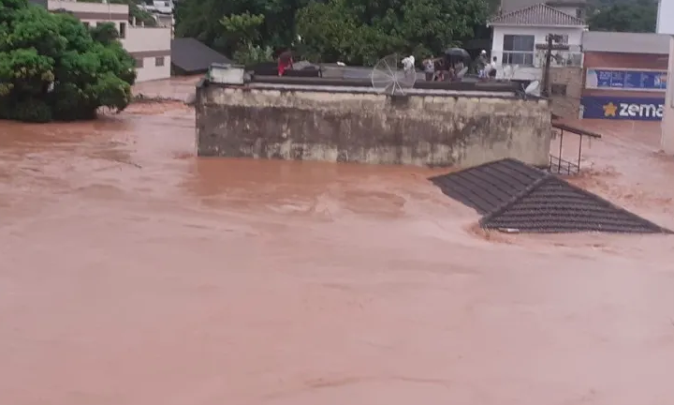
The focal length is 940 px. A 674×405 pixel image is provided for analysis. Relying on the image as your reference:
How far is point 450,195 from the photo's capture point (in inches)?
703

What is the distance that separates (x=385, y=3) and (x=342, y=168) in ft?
68.7

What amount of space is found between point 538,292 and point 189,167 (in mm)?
10365

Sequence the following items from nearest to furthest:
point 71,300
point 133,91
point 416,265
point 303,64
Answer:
point 71,300 < point 416,265 < point 303,64 < point 133,91

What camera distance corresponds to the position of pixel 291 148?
21.0m

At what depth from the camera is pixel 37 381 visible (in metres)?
8.05

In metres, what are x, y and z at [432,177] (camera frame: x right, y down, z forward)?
(2.01, -0.53, 19.85)

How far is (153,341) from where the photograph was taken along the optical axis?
912 centimetres

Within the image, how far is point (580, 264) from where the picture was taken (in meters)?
12.8

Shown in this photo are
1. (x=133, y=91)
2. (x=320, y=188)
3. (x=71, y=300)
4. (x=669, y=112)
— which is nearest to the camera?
(x=71, y=300)

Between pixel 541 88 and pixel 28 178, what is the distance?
2191cm

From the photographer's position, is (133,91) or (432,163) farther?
(133,91)

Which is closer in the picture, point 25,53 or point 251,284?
point 251,284

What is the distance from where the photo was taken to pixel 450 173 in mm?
19945

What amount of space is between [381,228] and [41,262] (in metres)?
5.29

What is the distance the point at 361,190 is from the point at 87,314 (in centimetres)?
877

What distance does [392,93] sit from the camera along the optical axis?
818 inches

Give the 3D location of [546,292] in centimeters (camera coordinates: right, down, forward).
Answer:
(254, 110, 1139)

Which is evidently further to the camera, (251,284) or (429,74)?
(429,74)

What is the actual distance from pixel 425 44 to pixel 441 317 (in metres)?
30.2

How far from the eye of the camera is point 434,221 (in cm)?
1538

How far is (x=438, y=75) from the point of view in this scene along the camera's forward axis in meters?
29.3

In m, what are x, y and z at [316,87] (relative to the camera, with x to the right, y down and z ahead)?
(-0.46, -2.61, 21.35)
